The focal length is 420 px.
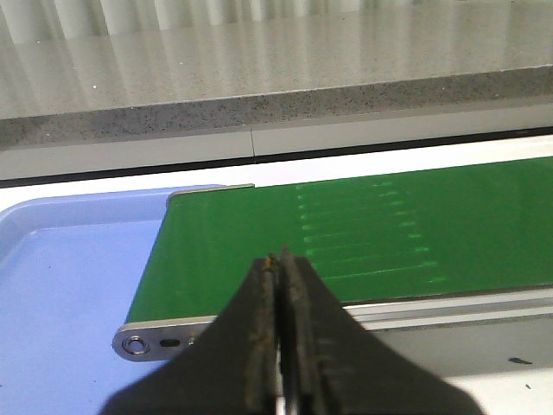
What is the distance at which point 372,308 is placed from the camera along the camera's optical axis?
244 mm

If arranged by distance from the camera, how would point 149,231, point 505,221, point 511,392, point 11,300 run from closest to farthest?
point 511,392, point 505,221, point 11,300, point 149,231

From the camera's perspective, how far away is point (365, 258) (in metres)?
0.280

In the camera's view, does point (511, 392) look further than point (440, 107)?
No

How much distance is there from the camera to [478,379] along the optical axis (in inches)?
10.83

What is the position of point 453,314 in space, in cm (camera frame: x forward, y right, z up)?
(24.9, 10.3, -7.3)

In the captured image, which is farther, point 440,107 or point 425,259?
point 440,107

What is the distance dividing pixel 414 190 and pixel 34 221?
398 mm

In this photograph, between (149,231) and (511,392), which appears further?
(149,231)

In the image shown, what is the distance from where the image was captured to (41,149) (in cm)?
56.0

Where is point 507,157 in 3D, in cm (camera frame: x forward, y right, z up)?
(50.6, 27.3, 3.6)

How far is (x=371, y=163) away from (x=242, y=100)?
18.0cm

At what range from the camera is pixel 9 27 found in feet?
3.407

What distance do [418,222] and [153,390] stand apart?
276 mm

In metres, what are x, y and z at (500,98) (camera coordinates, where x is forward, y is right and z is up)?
(0.538, 0.281, 0.112)

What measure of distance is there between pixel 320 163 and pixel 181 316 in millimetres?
335

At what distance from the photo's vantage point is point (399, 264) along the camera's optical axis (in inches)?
10.69

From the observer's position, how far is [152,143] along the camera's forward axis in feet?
1.844

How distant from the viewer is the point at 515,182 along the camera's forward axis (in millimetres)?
340

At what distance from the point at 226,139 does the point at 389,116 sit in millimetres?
214

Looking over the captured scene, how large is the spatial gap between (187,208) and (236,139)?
0.729 ft

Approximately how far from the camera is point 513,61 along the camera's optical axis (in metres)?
0.530

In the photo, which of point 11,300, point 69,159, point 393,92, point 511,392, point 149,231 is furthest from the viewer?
point 69,159
